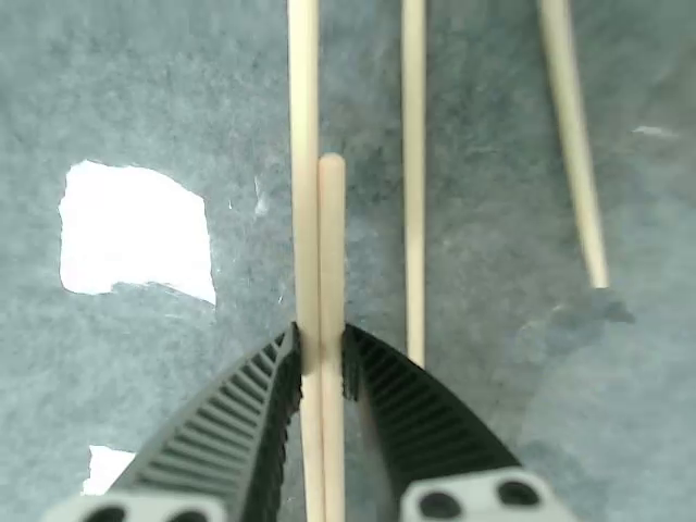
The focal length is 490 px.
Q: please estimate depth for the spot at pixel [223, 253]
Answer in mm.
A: Depth: 163 millimeters.
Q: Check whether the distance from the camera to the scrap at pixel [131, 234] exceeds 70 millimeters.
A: yes
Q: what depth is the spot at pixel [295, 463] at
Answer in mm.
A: I'd estimate 202 millimeters.
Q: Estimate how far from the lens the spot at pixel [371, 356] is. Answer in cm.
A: The camera is 11.6 centimeters from the spot at pixel [371, 356].
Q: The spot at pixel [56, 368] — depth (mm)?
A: Looks like 181 millimeters.
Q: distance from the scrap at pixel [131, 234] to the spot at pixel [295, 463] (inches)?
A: Roughly 4.4 inches.
